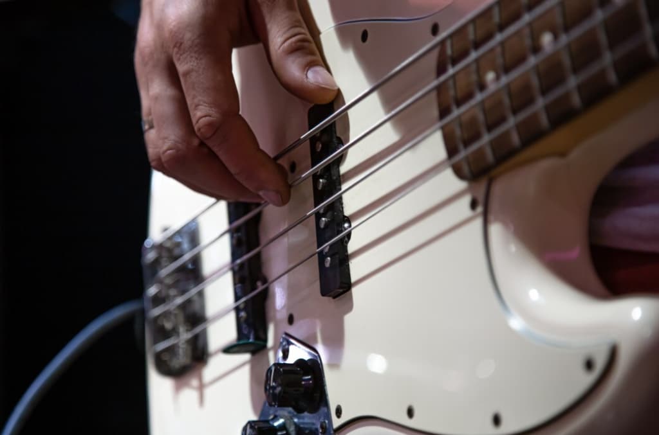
Operator: What depth does the camera see the black pickup @ <332, 211> at, in m?
Robot: 0.458
Operator: 0.9 meters — is the chrome bridge @ <170, 293> closer than that to the camera?
Robot: yes
Operator: the camera and the spot at pixel <197, 97> less than 1 meter apart?
Robot: yes
Operator: What distance separates the spot at pixel <265, 87> from the camera, in m?
Robot: 0.521
Operator: Estimate depth: the spot at pixel <359, 179>. In m, please.
Robot: 0.446
Operator: I want to know how far the spot at pixel <298, 15> is from the camera. In m, please.
Robot: 0.480
